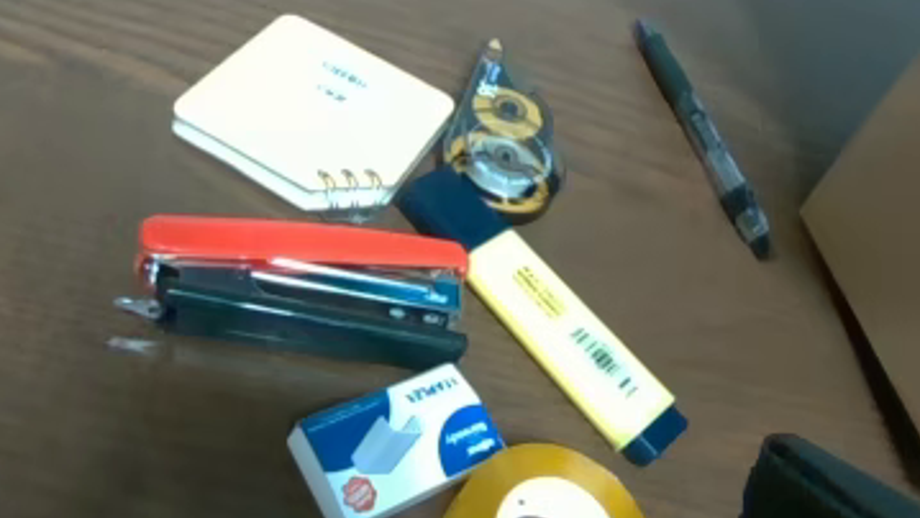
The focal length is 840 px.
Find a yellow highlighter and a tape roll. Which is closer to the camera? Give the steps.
Yellow highlighter: pixel (618, 396), depth ≈ 25.0 cm
Tape roll: pixel (539, 480), depth ≈ 22.1 cm
Comparison: 22.1 < 25.0
Closer to the camera: tape roll
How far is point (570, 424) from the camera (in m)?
0.26
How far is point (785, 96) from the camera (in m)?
0.41
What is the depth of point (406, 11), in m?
0.38
